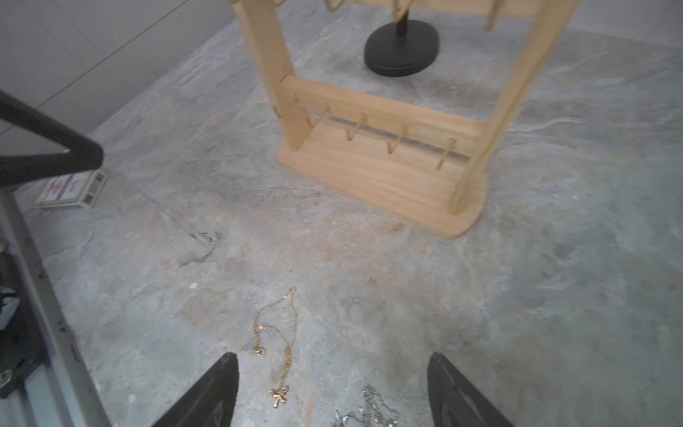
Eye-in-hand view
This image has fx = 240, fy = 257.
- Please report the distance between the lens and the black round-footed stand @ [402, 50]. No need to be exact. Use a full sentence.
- Seen from the camera, the black round-footed stand @ [402, 50] lies at a depth of 37 centimeters.
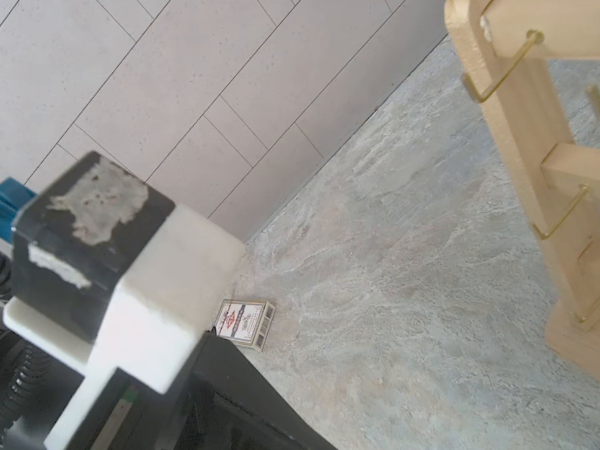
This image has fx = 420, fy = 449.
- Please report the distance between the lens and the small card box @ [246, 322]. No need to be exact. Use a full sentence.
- Seen from the camera, the small card box @ [246, 322] lies at a depth of 56 centimeters.
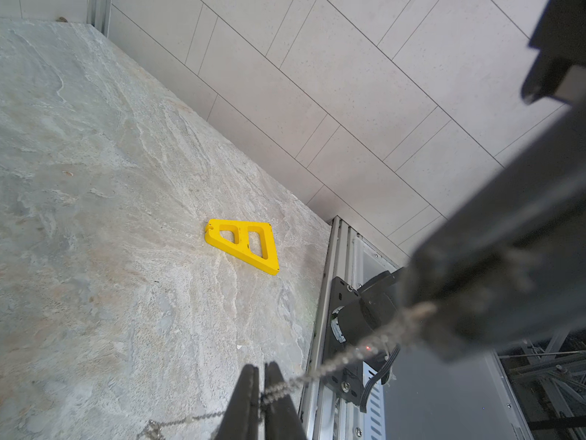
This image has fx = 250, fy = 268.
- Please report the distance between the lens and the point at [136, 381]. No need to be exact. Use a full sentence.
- Seen from the camera, the point at [136, 381] lies at a depth of 21 centimeters.
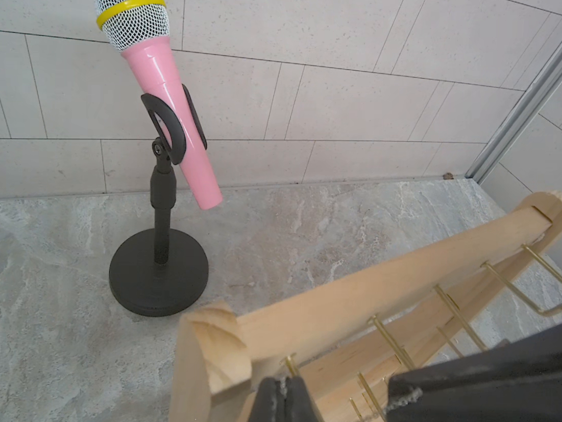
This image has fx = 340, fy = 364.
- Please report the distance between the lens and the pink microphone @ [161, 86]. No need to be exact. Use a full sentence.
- Seen from the camera, the pink microphone @ [161, 86] lies at a depth of 26 centimeters.
